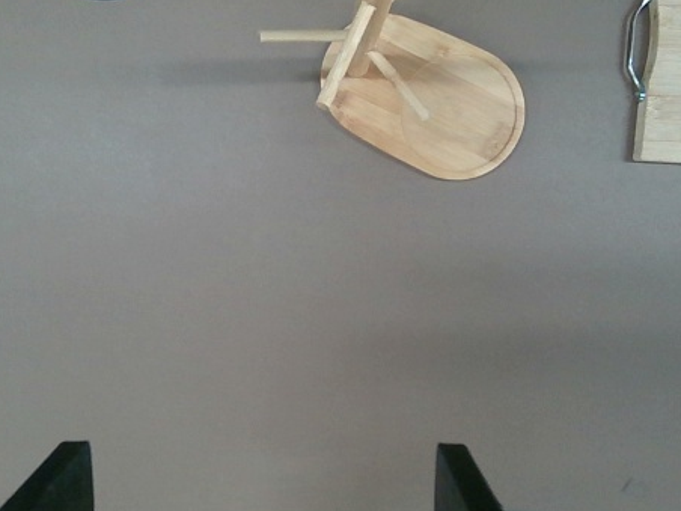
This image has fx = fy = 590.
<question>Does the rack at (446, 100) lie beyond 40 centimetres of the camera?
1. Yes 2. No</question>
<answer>1. Yes</answer>
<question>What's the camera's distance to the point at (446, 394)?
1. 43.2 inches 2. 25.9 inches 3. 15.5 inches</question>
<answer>2. 25.9 inches</answer>
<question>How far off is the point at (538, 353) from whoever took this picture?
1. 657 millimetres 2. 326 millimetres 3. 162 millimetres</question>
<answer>1. 657 millimetres</answer>
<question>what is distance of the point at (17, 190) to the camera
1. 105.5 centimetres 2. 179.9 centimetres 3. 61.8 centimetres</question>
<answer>3. 61.8 centimetres</answer>
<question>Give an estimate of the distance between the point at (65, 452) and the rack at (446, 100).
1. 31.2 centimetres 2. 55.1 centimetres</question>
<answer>2. 55.1 centimetres</answer>
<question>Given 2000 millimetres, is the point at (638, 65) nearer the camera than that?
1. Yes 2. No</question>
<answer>1. Yes</answer>
